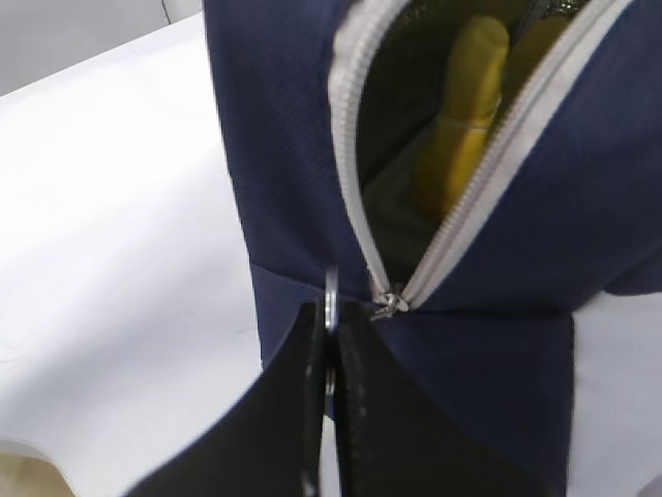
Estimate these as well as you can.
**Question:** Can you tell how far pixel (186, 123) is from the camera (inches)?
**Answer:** roughly 19 inches

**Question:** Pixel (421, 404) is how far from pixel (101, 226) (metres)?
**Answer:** roughly 0.36 metres

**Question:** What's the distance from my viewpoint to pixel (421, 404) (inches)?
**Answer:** roughly 3 inches

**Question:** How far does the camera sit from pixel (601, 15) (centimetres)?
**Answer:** roughly 11 centimetres

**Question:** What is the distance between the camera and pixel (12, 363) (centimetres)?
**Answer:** roughly 30 centimetres

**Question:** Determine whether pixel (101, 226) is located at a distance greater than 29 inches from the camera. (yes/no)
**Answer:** no

